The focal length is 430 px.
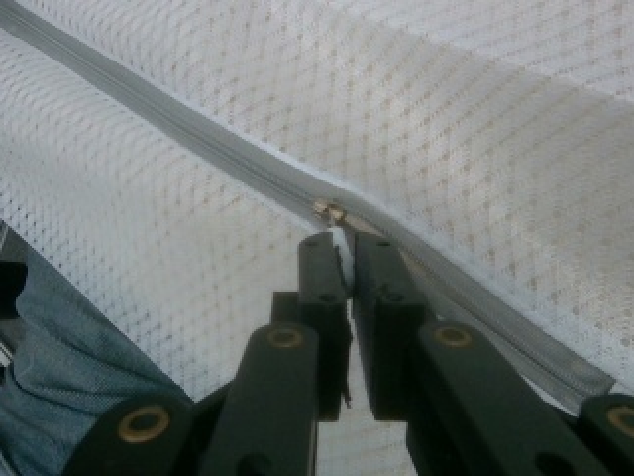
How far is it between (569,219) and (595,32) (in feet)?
0.213

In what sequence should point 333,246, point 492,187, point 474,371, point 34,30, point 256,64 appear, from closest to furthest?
point 474,371
point 333,246
point 492,187
point 256,64
point 34,30

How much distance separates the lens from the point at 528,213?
13.3 cm

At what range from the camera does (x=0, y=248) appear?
1.196m

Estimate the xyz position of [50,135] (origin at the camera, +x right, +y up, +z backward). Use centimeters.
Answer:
(-13.4, 5.1, -21.1)

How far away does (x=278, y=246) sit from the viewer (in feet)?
0.561

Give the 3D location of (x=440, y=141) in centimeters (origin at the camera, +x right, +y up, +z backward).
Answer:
(4.4, 3.4, -15.4)

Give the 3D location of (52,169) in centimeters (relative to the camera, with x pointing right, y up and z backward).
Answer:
(-13.3, 3.4, -21.2)

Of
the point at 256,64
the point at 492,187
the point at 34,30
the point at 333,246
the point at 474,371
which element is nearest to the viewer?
the point at 474,371

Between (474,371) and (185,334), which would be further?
(185,334)

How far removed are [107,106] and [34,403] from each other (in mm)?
200

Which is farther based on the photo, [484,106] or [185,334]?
[185,334]

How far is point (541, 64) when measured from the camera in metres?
0.145

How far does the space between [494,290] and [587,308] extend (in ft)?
0.081

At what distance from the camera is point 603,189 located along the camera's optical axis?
12.0cm

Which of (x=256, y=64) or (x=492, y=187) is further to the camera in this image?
(x=256, y=64)

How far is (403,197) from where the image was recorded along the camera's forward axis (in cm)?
15.5

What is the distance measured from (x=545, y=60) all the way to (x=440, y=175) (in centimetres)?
5.1

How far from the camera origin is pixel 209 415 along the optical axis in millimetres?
62

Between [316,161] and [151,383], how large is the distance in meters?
0.178

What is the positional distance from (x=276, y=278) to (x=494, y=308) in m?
0.080

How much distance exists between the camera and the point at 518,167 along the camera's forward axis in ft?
0.468

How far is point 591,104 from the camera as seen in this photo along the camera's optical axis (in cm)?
13.9
